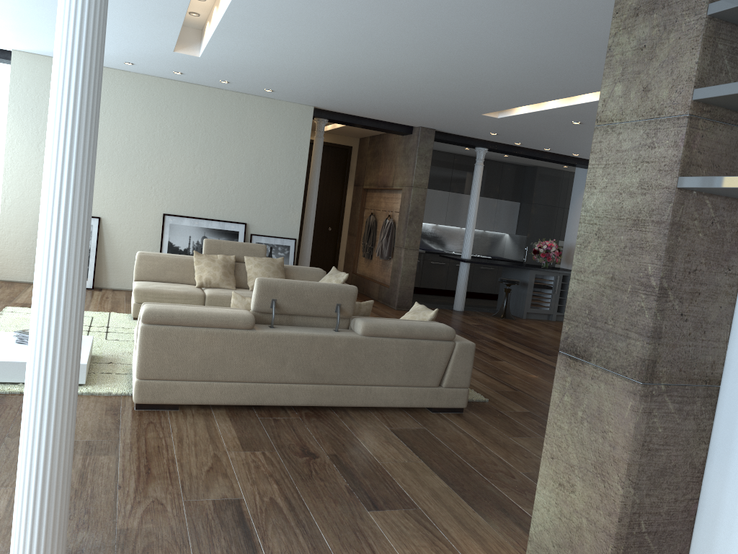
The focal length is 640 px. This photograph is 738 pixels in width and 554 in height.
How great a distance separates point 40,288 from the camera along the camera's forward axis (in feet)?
7.41

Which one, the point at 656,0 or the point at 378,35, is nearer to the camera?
the point at 656,0

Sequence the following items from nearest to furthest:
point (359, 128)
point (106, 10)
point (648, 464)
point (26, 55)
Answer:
1. point (106, 10)
2. point (648, 464)
3. point (26, 55)
4. point (359, 128)

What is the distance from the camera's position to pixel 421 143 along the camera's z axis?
33.8ft

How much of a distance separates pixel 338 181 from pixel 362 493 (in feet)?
33.0

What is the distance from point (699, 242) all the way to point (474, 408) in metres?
3.24

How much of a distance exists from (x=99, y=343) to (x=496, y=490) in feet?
12.7

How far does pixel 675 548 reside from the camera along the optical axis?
8.51ft

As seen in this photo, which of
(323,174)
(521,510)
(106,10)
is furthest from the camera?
(323,174)

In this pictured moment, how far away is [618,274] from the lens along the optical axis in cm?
257

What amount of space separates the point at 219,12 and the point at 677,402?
16.1ft

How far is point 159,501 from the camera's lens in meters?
3.09

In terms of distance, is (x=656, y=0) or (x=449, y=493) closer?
(x=656, y=0)

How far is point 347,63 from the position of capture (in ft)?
21.6

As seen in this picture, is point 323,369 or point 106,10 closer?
point 106,10

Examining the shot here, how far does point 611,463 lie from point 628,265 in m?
0.78

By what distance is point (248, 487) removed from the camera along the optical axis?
11.1 feet

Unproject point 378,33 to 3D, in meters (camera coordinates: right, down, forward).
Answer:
(0.08, -2.03, 5.33)

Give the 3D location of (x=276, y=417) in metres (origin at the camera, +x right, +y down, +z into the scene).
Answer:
(-0.66, 0.99, 4.52)

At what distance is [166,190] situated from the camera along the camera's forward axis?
9047mm

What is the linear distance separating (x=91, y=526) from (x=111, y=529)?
0.09 m

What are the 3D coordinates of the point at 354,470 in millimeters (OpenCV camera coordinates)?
(-83, 1140, 3766)

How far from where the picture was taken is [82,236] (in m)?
2.29
